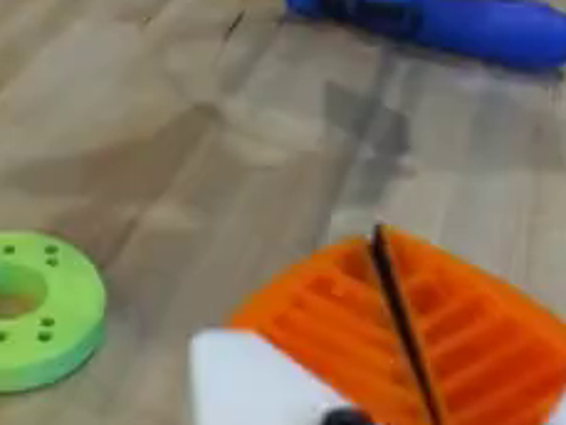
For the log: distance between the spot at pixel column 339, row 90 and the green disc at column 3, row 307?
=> 29.3 centimetres
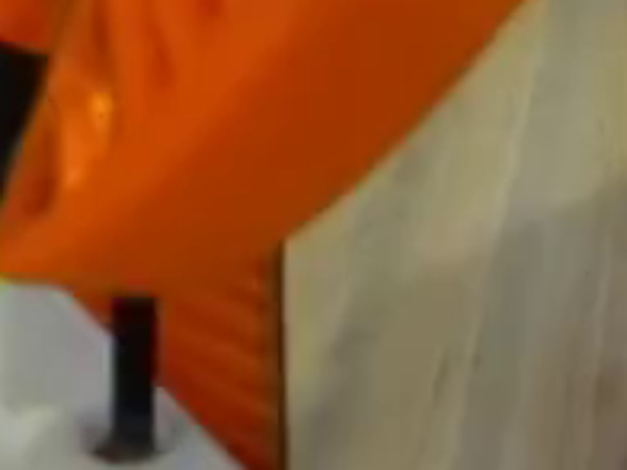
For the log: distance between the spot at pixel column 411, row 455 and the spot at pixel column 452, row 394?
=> 2.8 centimetres
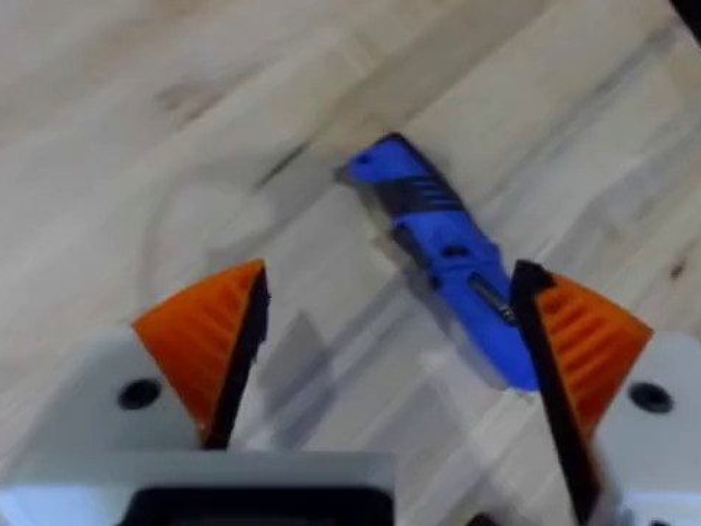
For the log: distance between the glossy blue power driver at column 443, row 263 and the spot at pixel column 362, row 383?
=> 9.9 centimetres
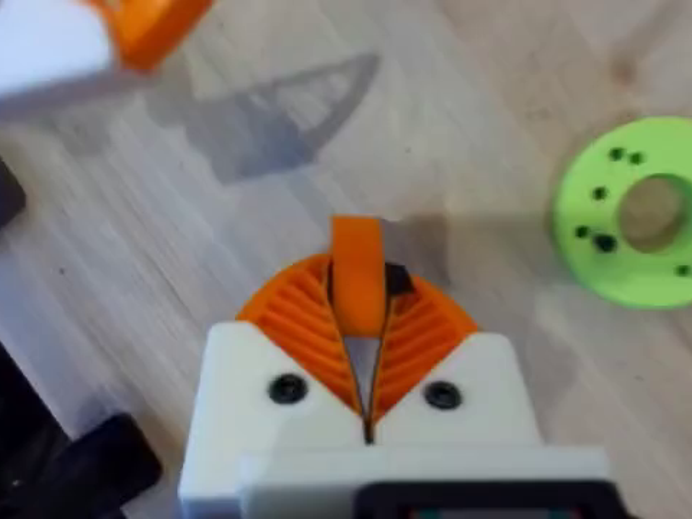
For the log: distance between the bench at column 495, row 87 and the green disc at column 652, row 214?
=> 9.8 centimetres
